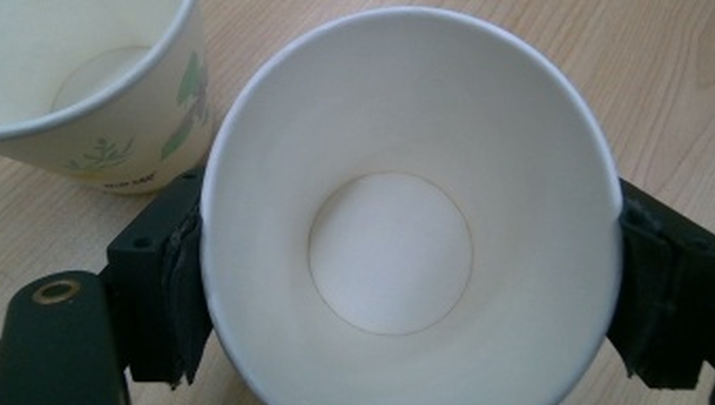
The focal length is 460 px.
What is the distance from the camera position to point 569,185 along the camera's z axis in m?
0.088

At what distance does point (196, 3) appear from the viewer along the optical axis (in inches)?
3.33

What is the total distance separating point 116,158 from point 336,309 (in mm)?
70

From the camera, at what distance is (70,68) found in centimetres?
15.0

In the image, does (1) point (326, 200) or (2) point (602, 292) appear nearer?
(2) point (602, 292)

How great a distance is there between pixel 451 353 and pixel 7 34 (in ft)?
0.471

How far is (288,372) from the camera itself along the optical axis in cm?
8.0

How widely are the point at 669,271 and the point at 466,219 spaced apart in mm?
67

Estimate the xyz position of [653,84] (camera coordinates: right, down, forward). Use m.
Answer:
(0.122, -0.049, 0.188)

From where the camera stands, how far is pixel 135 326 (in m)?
0.070

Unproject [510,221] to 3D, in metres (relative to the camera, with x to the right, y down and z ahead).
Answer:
(0.035, 0.004, 0.106)

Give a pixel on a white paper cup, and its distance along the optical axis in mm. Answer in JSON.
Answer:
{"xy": [395, 248], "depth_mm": 137}

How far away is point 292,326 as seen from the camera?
95 millimetres

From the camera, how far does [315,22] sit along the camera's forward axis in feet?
0.568

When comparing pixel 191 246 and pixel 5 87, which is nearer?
pixel 191 246

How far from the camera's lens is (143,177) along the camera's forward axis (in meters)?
0.126

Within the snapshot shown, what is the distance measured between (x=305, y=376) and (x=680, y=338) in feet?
0.201

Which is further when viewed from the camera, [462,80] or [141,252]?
[462,80]
